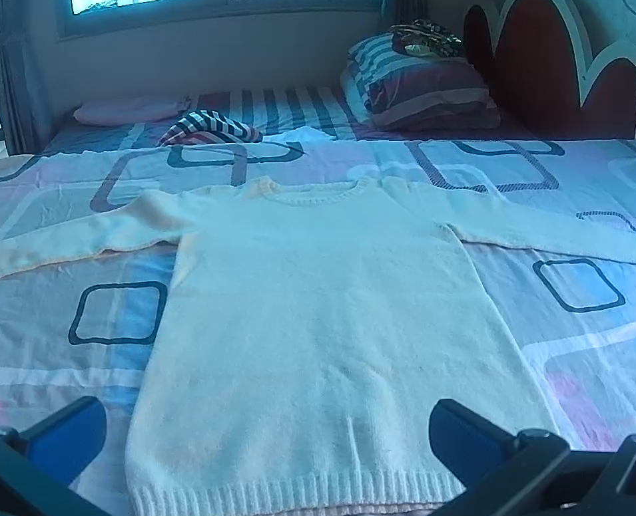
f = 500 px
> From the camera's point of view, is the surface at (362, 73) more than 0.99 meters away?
Yes
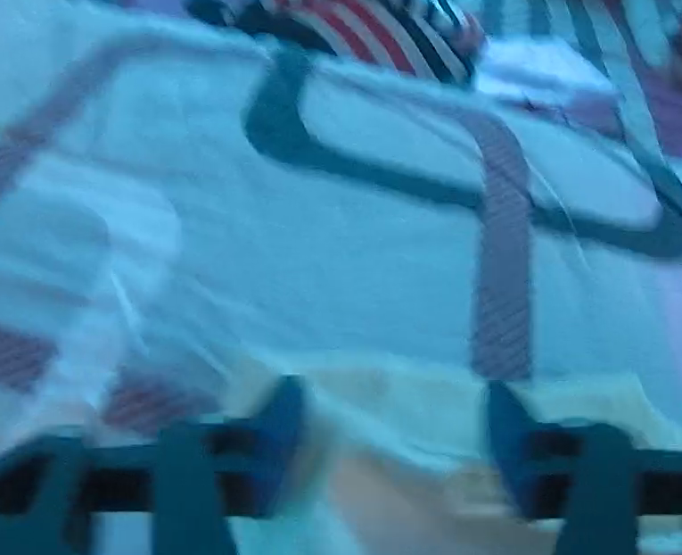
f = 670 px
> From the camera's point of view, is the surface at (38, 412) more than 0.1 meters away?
Yes
